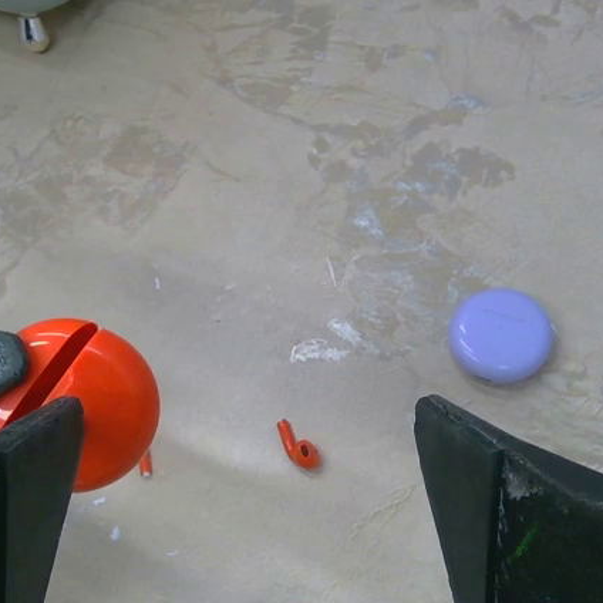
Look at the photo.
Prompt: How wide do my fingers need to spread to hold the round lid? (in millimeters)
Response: 48 mm

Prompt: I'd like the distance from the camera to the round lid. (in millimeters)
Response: 276 mm

